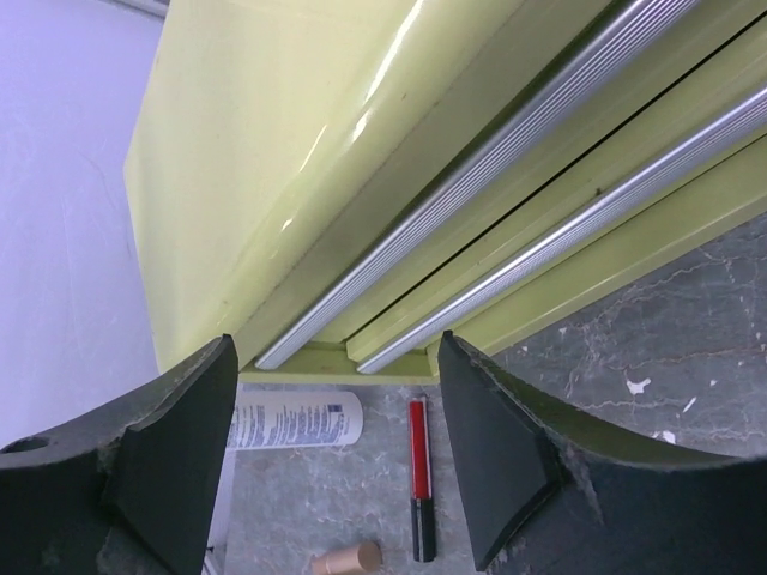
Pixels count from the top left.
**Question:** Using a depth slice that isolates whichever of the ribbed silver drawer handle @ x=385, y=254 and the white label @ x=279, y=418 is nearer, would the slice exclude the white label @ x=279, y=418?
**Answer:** yes

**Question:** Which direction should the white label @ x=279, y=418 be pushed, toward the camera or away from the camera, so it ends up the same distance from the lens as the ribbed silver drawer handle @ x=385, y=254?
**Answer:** toward the camera

